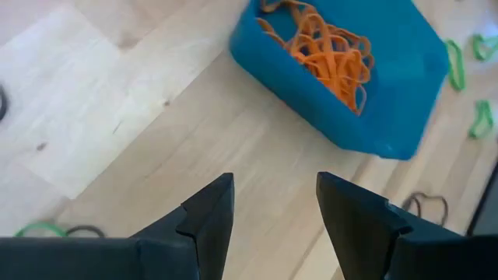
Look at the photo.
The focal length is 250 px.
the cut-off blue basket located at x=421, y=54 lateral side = right
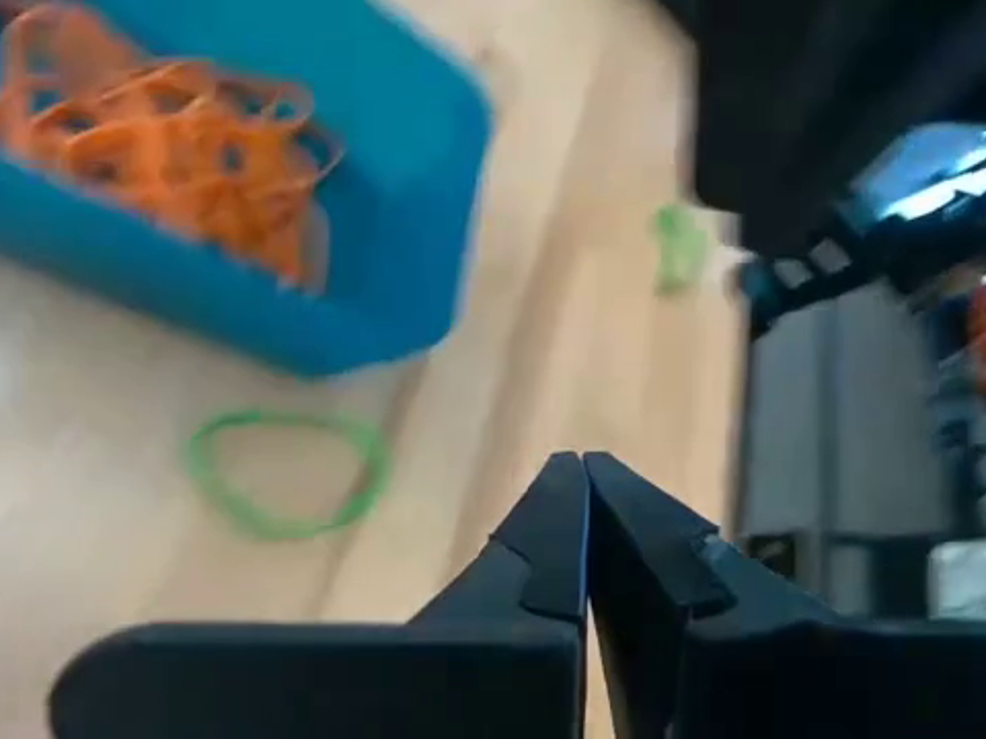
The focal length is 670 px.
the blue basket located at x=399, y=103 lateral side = left
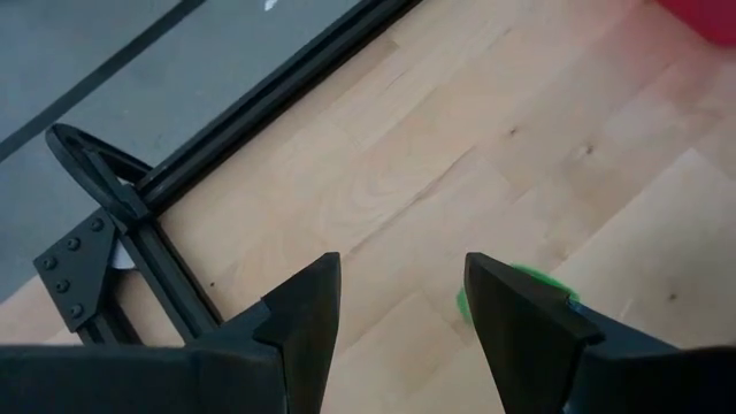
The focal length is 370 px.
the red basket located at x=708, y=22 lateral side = right
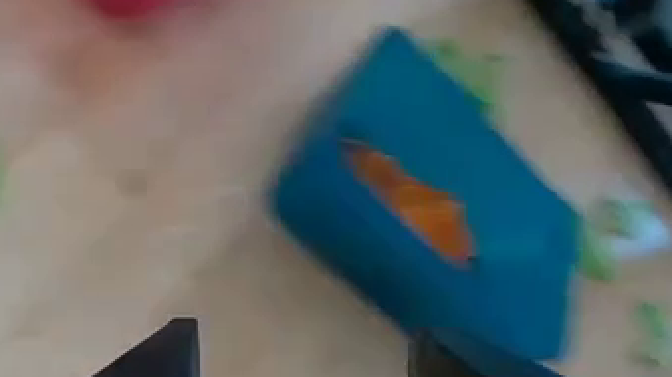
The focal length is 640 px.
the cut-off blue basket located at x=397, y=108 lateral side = right
